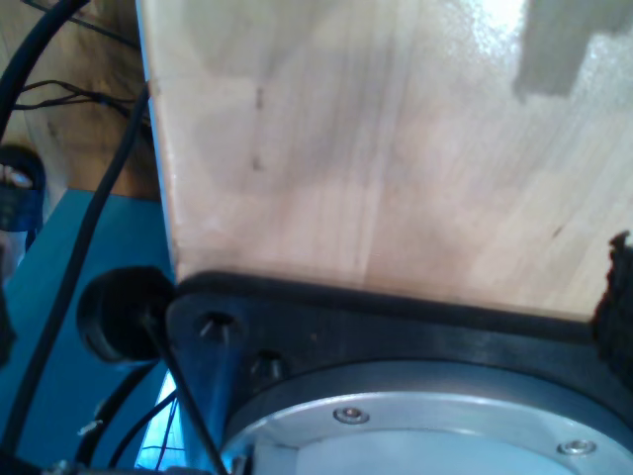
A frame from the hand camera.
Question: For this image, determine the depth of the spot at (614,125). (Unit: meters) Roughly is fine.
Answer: Around 0.10 meters.

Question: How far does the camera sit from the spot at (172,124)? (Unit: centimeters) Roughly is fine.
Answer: Around 11 centimeters.

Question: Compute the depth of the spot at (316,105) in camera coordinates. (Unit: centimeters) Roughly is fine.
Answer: Around 10 centimeters.

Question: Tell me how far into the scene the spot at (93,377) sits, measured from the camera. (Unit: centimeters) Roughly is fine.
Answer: Around 84 centimeters.

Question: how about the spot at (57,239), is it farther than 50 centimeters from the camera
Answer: Yes.

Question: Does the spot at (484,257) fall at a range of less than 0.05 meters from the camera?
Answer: No.

